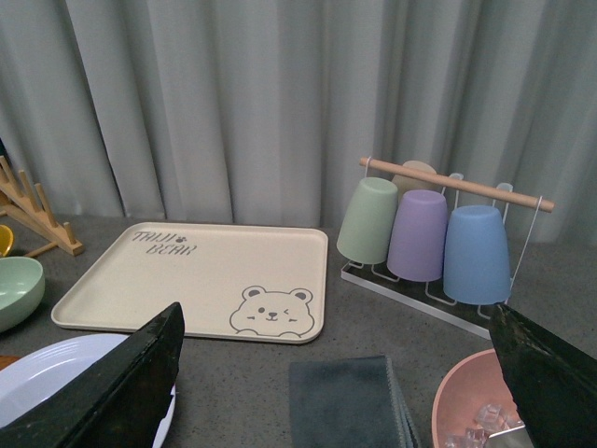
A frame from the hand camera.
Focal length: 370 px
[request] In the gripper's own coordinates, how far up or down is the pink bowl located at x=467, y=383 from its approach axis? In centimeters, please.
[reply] 22.3 cm down
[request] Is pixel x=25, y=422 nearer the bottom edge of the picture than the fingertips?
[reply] yes
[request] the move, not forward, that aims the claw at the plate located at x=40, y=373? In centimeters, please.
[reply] 29.5 cm to the left / 27.3 cm down
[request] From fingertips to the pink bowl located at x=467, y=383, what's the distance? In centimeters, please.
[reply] 30.4 cm
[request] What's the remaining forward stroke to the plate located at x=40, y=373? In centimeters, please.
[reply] 19.5 cm
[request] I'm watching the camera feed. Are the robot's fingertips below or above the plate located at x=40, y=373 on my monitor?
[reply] above
